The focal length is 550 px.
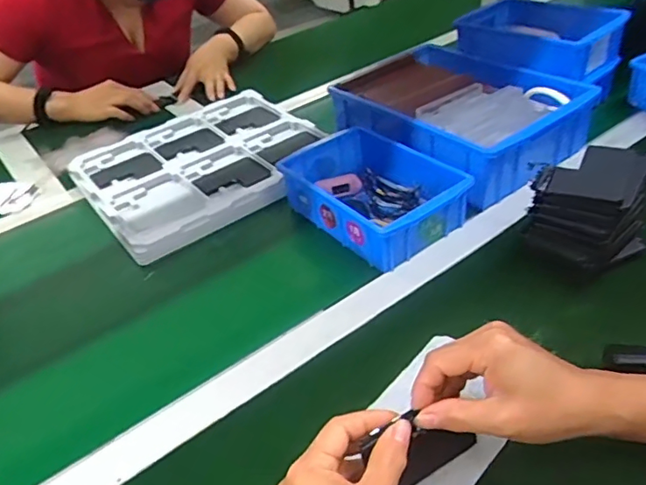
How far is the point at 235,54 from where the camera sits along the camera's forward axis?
109.2 cm

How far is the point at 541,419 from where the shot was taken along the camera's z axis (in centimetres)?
34.2

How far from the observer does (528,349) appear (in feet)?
1.162

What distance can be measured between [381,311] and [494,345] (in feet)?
0.666

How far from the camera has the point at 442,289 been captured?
559 millimetres

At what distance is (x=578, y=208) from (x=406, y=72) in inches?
17.34

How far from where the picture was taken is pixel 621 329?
20.34 inches

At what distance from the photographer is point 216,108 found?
0.937m

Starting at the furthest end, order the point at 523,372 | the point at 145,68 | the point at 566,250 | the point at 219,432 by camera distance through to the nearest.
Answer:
the point at 145,68, the point at 566,250, the point at 219,432, the point at 523,372

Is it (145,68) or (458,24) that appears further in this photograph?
(145,68)

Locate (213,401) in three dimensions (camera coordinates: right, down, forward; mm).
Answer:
(-95, 137, 477)

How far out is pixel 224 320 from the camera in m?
0.703

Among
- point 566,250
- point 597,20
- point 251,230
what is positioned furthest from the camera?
point 597,20

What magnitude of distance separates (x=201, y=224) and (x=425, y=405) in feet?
1.298

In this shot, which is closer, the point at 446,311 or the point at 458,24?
the point at 446,311

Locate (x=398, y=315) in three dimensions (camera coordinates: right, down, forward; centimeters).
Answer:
(7.4, 7.1, 53.8)

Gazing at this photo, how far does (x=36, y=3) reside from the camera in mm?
967

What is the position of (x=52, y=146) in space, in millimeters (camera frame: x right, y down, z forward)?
(-500, -177, 1021)

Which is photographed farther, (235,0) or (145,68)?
(235,0)

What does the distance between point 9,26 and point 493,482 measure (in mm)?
1050

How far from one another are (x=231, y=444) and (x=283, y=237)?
315 millimetres

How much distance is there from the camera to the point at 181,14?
1093mm

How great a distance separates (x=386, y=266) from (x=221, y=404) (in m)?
0.223
